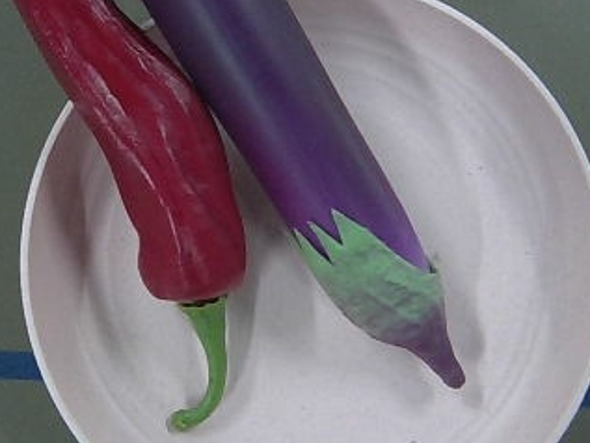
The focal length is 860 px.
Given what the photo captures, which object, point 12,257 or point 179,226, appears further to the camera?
point 12,257

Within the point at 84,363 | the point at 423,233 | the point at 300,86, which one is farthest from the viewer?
the point at 423,233

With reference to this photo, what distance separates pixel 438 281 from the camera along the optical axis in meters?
0.30

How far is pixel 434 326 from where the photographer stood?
299mm

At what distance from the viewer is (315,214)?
0.28 meters

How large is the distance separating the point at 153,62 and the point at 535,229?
5.96 inches

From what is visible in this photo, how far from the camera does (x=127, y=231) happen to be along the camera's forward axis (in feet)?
1.04

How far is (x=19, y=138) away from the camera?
32.0cm

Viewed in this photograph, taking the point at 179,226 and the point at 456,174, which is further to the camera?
the point at 456,174

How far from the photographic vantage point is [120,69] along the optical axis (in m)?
0.27

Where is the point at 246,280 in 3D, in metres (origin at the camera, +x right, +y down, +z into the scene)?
(-0.018, 0.021, 0.318)

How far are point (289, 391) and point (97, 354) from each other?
70mm

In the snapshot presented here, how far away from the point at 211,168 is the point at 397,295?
7.3 cm

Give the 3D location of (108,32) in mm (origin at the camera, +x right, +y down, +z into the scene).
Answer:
(-59, -60, 268)

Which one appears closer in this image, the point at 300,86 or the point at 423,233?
the point at 300,86

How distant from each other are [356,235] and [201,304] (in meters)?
0.06

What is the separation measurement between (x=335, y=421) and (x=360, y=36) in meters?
0.14

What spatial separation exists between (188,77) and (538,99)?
0.12m

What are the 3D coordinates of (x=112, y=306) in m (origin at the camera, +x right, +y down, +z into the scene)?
(-0.067, 0.031, 0.315)

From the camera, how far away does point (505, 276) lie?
32.7cm

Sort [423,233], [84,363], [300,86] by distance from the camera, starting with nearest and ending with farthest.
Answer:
[300,86] < [84,363] < [423,233]

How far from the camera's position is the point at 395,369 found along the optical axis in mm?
322

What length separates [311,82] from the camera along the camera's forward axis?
277 mm
